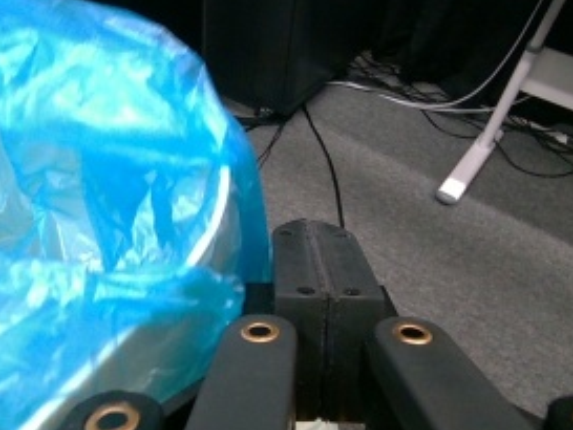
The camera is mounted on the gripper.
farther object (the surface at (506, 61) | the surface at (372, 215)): The surface at (506, 61)
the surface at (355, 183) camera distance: 1.48 m
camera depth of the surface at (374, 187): 1.48 m
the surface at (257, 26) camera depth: 1.42 m
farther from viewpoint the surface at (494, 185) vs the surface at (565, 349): The surface at (494, 185)
